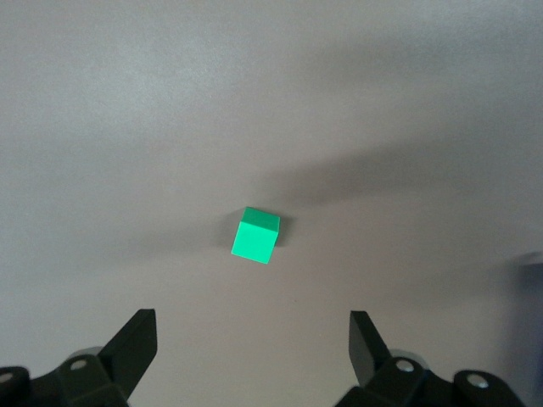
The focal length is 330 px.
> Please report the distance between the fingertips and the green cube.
0.124 m.
